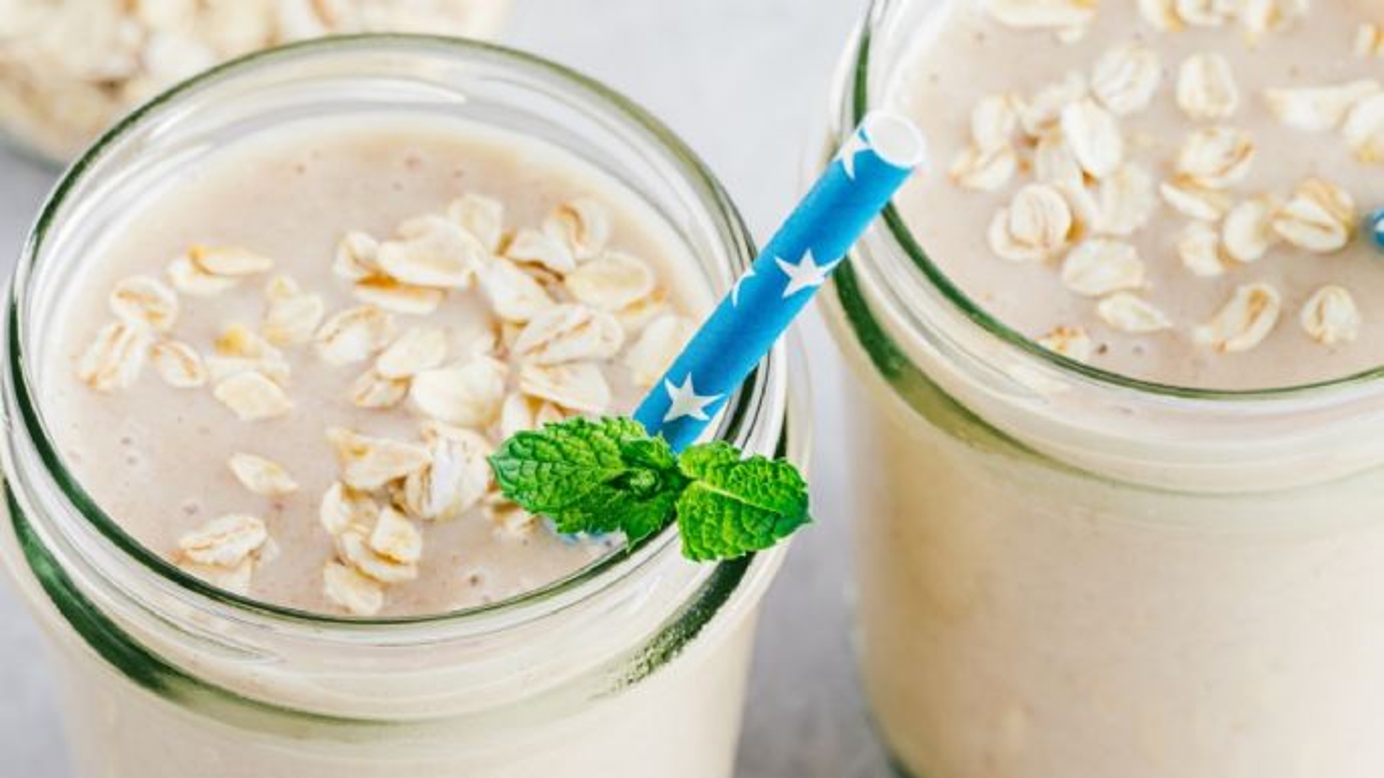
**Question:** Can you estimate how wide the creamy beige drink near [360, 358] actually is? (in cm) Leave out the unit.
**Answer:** 7.0

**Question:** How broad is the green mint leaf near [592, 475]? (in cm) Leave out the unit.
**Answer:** 1.1

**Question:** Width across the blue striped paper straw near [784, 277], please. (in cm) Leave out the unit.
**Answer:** 0.6

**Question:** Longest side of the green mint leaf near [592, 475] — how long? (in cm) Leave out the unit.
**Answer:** 1.9

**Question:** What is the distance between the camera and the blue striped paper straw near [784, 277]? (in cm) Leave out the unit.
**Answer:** 36.7

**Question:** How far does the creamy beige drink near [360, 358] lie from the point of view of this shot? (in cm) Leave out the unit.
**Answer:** 40.8

